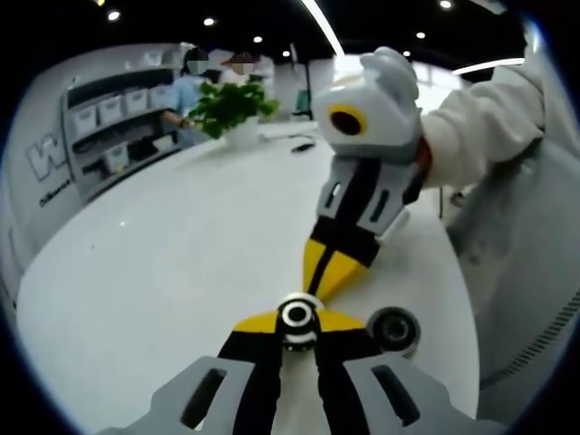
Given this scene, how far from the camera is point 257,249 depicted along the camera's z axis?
215 millimetres

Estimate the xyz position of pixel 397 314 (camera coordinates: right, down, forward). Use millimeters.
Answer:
(74, 66, 114)

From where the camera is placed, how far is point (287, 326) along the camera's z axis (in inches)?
4.56

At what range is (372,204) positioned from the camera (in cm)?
13.5

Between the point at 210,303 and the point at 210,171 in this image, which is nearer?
the point at 210,303

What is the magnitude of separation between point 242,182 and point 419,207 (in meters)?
0.344

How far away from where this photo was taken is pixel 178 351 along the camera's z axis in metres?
0.111

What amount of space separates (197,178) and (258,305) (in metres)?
0.437

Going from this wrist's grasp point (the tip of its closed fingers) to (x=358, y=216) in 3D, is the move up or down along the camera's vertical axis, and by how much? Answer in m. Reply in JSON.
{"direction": "up", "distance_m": 0.064}

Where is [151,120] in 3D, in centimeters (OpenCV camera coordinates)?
(-189.3, -136.7, 176.1)

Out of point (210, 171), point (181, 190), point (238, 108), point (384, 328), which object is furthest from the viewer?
point (238, 108)

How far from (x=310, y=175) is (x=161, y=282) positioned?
334 millimetres

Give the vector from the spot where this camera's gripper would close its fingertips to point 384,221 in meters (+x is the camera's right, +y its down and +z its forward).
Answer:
(0.060, -0.060, 0.009)

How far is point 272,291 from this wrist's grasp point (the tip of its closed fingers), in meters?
0.055

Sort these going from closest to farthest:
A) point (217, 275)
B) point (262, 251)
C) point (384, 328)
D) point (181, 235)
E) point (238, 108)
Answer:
point (384, 328), point (217, 275), point (262, 251), point (181, 235), point (238, 108)

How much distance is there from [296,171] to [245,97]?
404 millimetres

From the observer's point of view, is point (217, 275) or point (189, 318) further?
point (217, 275)

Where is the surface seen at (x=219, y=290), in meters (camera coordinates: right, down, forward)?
(-0.072, 0.064, 0.167)

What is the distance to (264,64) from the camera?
314.3 cm

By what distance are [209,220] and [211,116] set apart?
1.736 feet

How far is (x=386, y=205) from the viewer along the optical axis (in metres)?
0.127

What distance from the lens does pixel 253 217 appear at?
0.274m

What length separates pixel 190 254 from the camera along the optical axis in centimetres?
21.3

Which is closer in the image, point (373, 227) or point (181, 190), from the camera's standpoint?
point (373, 227)

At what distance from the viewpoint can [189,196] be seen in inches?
14.37

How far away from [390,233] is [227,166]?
0.506m

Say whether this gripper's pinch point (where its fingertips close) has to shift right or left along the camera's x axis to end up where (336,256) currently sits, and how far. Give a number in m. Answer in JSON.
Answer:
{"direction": "right", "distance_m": 0.027}
